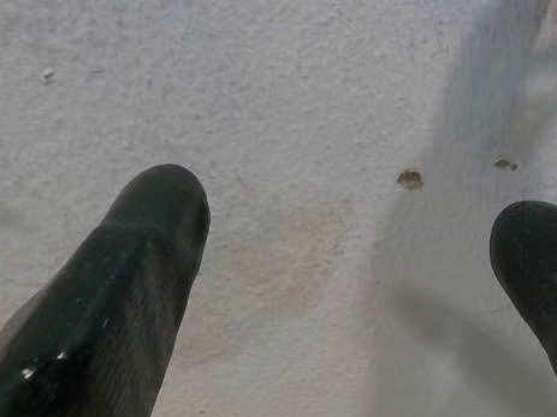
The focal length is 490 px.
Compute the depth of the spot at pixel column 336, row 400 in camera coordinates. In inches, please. 8.0 inches
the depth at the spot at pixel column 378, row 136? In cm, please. 15.1 centimeters
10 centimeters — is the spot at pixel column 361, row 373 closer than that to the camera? no
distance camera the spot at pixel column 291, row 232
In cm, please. 16.3 centimeters
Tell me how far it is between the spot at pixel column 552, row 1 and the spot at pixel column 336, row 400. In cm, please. 16.6 centimeters
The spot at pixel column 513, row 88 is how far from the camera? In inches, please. 5.8 inches
